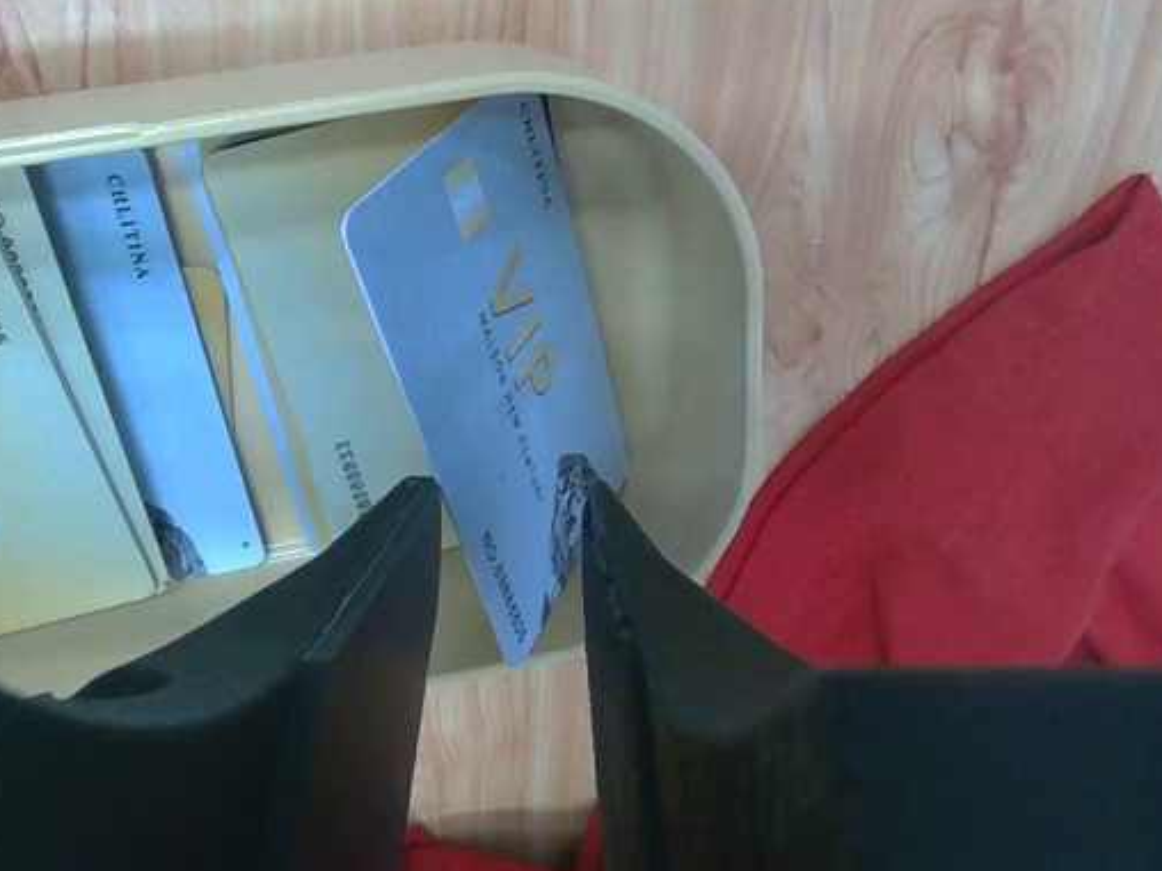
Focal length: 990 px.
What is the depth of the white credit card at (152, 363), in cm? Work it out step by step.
Actual span ≈ 1.8 cm
Edges: (104, 379), (204, 347)
Apparent span = √((204 - 104)² + (379 - 347)²) = 105 px
Distance from the camera = focal length × actual span / apparent span = 990 × 1.8 / 105 = 17.0 cm
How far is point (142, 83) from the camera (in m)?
0.16
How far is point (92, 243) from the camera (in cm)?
15.9
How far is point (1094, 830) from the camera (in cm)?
3.0
